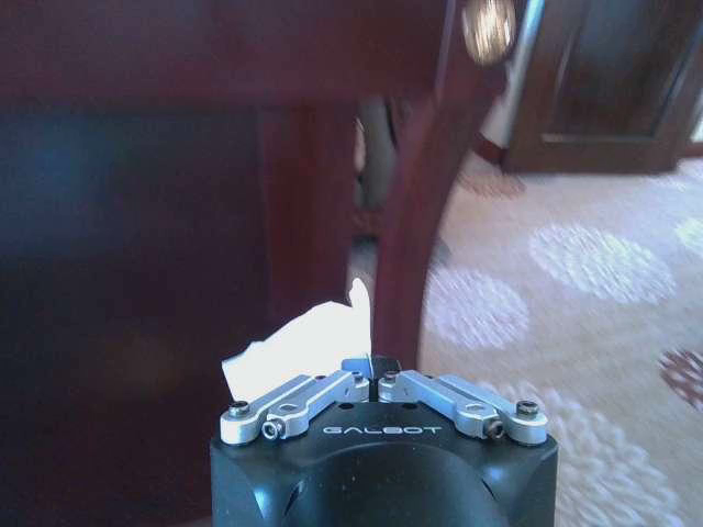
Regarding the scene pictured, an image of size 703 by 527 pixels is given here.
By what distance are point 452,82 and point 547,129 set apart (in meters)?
1.747

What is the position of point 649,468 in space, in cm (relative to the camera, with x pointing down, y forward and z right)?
(38.2, 80.9, 57.3)

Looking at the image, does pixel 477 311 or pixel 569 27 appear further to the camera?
pixel 569 27

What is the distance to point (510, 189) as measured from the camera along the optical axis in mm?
1829

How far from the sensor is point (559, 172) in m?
1.974

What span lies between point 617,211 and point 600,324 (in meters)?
0.787

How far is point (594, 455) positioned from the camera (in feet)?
2.715

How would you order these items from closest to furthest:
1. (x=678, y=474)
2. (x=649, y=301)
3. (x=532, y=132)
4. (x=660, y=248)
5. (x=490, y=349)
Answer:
(x=678, y=474) < (x=490, y=349) < (x=649, y=301) < (x=660, y=248) < (x=532, y=132)

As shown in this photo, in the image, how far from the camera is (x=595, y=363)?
1.020 m

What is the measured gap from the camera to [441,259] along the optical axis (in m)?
1.355

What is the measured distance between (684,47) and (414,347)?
195.8 cm

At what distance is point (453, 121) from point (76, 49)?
0.300m

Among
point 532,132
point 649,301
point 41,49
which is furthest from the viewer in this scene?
point 532,132

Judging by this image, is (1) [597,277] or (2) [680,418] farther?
(1) [597,277]

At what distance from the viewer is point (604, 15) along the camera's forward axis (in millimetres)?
1619

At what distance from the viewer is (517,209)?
1671 millimetres

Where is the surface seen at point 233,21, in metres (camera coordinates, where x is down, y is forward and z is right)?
(-0.157, 0.272, -0.072)

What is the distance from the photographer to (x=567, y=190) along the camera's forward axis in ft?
6.038

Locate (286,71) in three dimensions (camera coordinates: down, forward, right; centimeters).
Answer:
(-13.7, 30.0, -4.3)

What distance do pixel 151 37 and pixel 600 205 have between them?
1865 millimetres

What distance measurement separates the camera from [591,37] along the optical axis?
1662mm

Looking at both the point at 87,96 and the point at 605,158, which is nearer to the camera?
the point at 87,96

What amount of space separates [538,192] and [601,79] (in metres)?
0.523
